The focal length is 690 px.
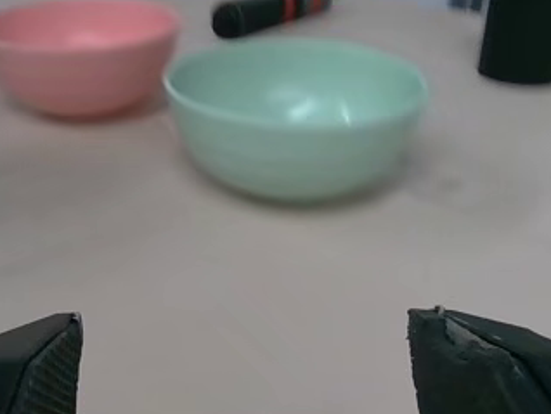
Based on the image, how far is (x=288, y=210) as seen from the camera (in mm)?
333

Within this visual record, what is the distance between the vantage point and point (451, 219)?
0.33 m

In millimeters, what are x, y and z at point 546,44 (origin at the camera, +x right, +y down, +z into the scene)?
(181, -109, 494)

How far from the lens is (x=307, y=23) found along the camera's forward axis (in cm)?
64.2

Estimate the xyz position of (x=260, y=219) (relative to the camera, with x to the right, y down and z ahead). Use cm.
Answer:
(-0.7, 0.6, 32.4)

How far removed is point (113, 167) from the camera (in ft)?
1.18

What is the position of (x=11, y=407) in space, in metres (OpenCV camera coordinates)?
(-0.027, 0.021, 0.066)

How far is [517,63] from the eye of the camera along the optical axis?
1.654 feet

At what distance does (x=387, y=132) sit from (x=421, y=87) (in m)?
0.05

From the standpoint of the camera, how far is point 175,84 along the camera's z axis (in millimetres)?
338

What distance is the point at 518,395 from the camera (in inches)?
2.83

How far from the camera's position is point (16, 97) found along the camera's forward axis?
39.8cm

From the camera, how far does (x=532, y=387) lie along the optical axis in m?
0.07
